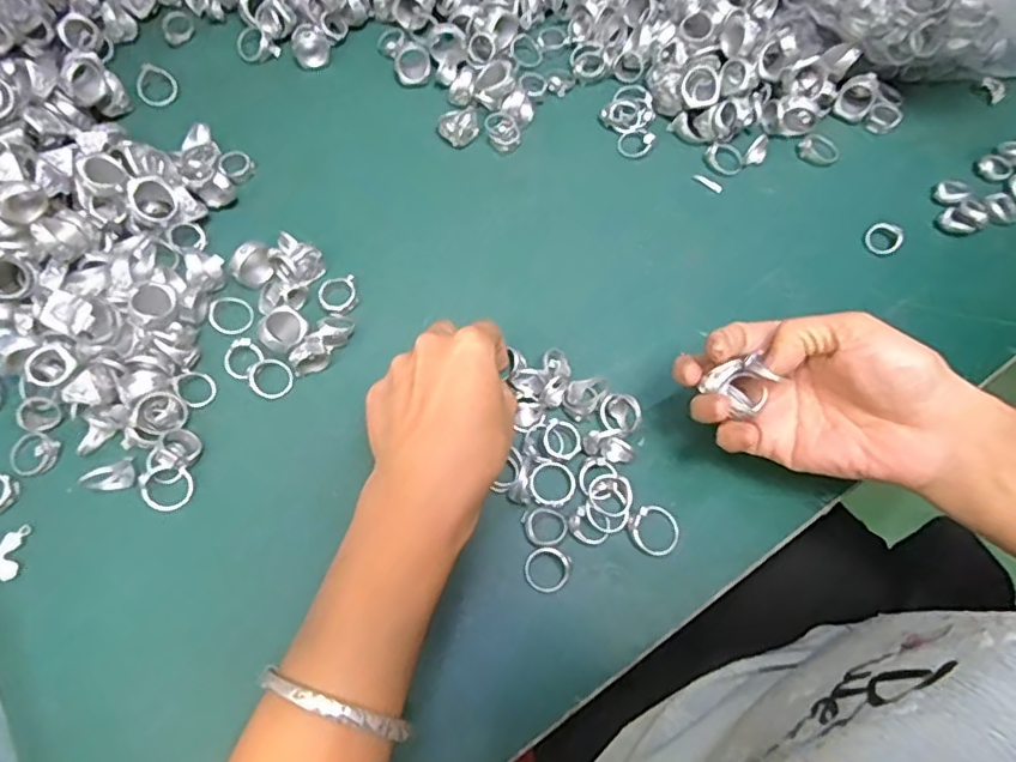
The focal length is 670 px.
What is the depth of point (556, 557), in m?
0.34
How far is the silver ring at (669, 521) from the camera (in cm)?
35.0
